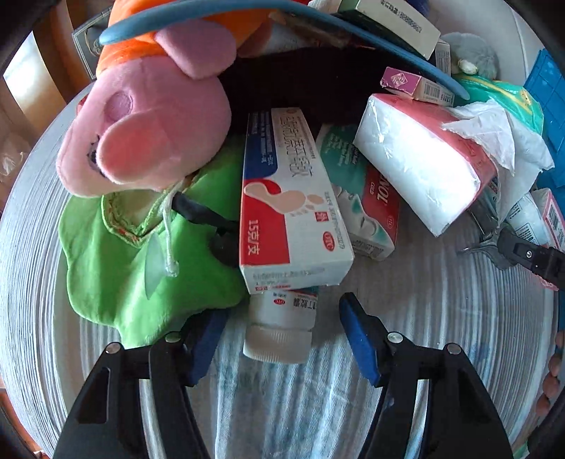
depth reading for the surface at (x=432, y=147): 89 mm
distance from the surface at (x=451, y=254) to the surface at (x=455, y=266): 11 mm
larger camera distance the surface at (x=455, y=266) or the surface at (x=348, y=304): the surface at (x=455, y=266)
